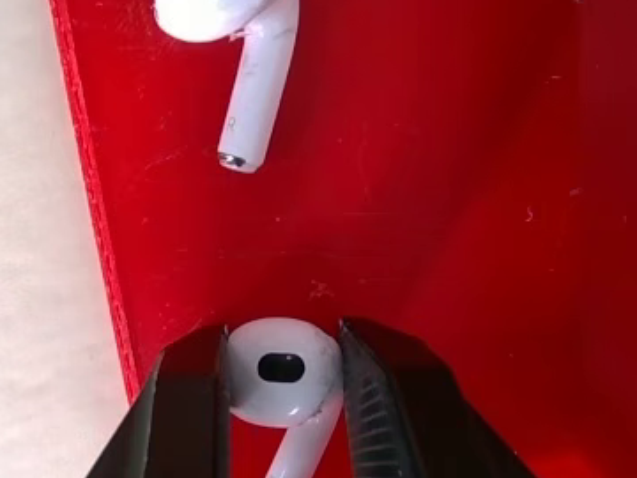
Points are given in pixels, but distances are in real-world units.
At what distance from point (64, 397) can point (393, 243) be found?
0.064 m

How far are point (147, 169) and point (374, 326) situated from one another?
45mm

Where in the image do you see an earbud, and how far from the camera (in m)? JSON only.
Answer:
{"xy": [282, 386], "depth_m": 0.096}

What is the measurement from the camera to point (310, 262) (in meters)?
0.115

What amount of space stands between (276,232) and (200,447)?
0.168 feet

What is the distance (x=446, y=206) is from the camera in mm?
116

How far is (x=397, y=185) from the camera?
0.372ft

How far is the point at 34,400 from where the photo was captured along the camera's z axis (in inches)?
4.72

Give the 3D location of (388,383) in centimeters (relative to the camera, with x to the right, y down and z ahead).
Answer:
(0.8, 1.6, 7.6)

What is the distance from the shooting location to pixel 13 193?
110 mm

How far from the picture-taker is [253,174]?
110mm

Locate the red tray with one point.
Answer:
(544,165)

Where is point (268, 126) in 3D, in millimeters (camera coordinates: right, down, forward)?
(-8, -16, 103)

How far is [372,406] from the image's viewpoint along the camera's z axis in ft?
0.267

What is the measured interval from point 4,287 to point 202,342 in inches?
1.92

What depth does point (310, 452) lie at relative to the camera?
4.32 inches
